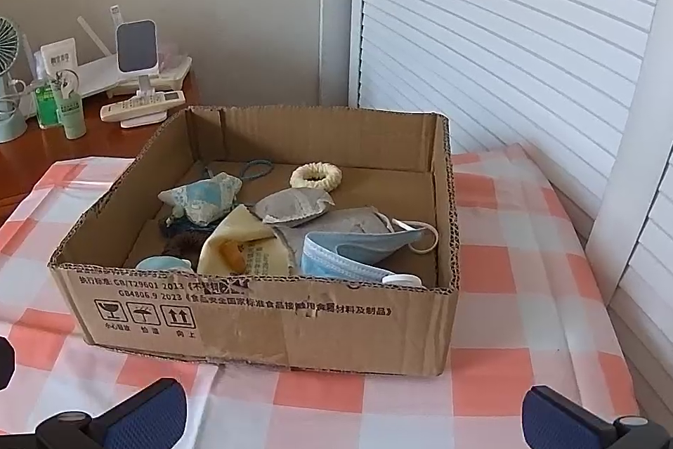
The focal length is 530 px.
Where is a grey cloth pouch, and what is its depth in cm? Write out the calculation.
Position in the image: (289, 206)
Opposite edges: (258, 218), (330, 194)
Size in the image = √((330 - 258)² + (218 - 194)²) = 76 px
Real size ≈ 5.8 cm
Distance = focal length × real size / size in the image = 530 × 5.8 / 76 = 40.4 cm
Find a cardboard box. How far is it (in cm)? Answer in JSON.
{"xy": [395, 162], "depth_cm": 50.5}
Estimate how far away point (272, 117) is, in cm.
48.5
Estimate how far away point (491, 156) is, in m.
0.572
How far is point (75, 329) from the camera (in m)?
0.356
